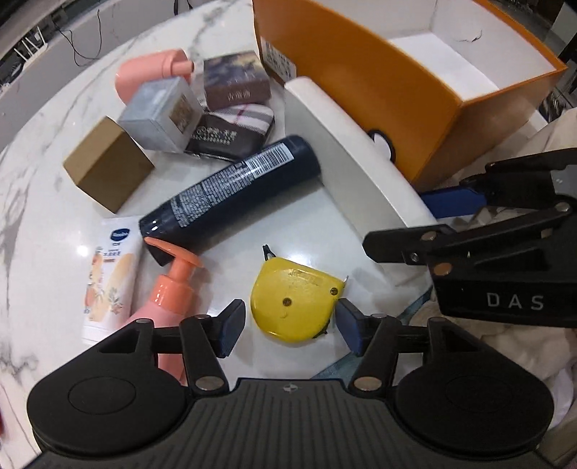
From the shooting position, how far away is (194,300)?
183mm

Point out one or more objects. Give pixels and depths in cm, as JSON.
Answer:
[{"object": "pink capped container", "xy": [152, 72], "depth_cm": 20.5}, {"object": "brown cube", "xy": [108, 164], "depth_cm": 17.2}, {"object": "dark blue bottle", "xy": [231, 195], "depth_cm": 17.4}, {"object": "yellow tape measure", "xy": [294, 307], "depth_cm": 15.9}, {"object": "cream tube", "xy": [108, 274], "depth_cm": 16.8}, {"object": "grey cube", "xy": [162, 115], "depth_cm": 16.3}]

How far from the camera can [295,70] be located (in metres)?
0.197

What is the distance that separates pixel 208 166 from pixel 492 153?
282mm

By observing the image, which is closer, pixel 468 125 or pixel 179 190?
pixel 468 125

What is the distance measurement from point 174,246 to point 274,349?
9.4cm

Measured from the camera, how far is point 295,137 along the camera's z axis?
0.607ft

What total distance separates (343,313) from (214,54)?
33.4 cm

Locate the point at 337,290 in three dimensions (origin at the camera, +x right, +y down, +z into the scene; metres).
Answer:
(0.029, 0.030, 0.161)

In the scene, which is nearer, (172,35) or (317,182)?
(317,182)

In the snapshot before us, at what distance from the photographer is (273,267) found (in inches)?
6.63

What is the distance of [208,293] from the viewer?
18.4 centimetres

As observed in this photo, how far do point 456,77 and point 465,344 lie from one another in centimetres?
34.4

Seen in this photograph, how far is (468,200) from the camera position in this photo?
12.8 cm

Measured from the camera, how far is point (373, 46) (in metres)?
0.109

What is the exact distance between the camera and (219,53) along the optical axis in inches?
10.82

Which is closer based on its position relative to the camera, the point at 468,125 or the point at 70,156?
the point at 468,125

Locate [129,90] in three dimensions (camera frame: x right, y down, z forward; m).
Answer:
(-0.170, -0.160, 0.216)
